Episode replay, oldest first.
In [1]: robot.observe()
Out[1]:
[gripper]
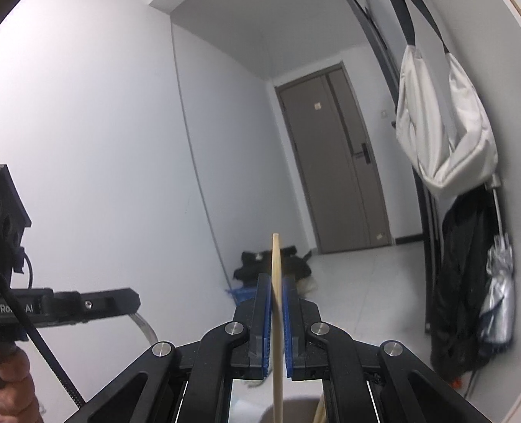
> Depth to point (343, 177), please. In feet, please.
~7.7 ft
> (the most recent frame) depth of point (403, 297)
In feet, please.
~4.0 ft
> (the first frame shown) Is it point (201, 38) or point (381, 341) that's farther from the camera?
point (201, 38)
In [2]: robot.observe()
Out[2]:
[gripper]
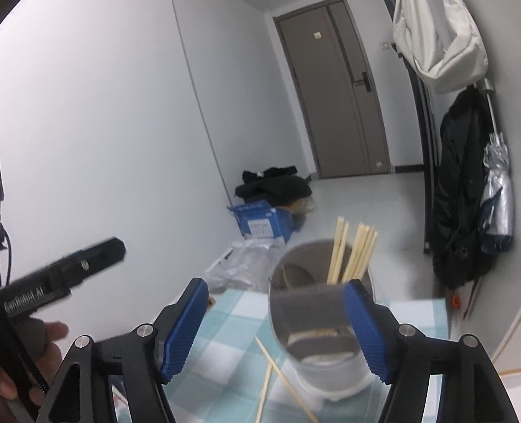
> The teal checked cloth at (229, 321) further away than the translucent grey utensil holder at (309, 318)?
yes
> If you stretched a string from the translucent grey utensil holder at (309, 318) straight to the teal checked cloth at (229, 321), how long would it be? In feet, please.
~0.7 ft
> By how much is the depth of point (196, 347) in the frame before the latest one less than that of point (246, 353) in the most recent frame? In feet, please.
0.9 ft
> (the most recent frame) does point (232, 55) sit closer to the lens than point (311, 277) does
no
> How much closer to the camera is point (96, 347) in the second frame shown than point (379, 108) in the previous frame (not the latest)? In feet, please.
6.3 ft
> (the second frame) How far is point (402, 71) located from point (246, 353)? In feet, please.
~8.1 ft
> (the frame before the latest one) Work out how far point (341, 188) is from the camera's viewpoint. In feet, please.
~7.8 ft
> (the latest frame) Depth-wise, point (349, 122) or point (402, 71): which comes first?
point (402, 71)
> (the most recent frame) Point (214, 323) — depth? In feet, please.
~1.4 ft
